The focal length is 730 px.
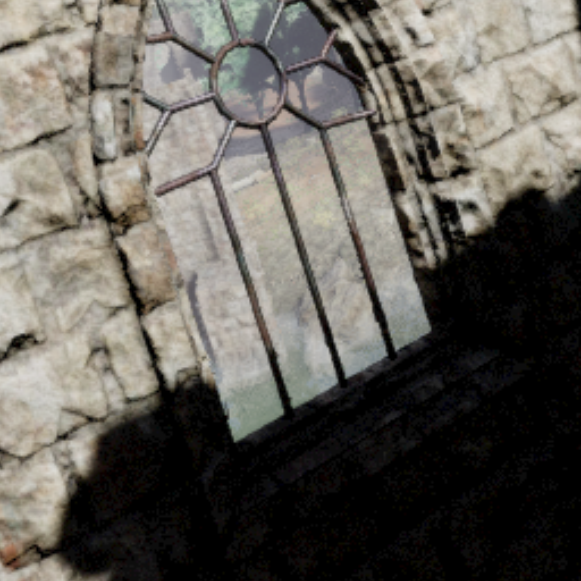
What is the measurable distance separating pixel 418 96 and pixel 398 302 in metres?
22.7

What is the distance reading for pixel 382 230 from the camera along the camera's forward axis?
3048 centimetres

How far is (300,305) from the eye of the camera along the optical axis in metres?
27.3

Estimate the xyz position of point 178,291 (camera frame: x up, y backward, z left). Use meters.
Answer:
(0.00, -3.51, 0.54)

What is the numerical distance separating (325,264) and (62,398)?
87.7 feet

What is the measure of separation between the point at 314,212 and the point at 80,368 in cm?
2973

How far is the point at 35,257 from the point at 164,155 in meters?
24.8

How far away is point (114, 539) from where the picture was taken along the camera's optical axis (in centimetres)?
335

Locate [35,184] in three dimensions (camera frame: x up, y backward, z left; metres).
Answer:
(0.44, -2.95, 1.08)

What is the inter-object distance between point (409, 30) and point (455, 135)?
63cm

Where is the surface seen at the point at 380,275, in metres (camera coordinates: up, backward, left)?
(0.75, -28.21, -3.11)

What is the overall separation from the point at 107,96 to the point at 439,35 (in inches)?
81.1

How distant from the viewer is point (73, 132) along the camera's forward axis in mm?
3016

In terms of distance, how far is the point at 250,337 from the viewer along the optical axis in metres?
25.5

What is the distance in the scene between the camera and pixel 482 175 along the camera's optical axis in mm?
4403

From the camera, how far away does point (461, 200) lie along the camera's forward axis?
169 inches

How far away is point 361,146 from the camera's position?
34.8 m

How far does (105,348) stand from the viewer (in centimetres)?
322
